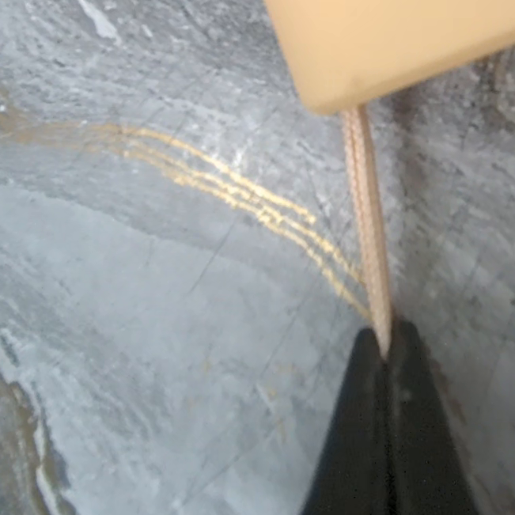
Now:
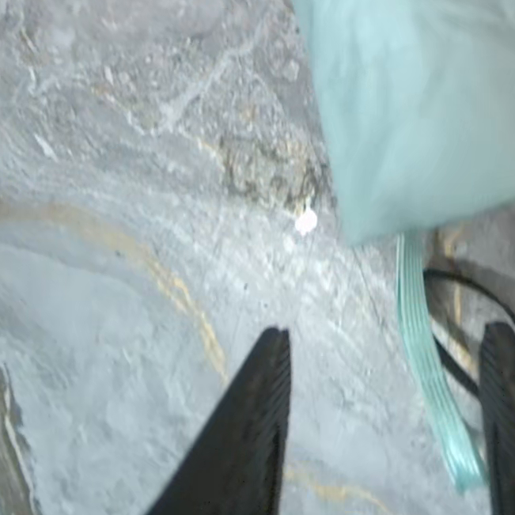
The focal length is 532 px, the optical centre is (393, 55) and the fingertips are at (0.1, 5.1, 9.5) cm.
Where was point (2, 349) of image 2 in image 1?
[28, 361]
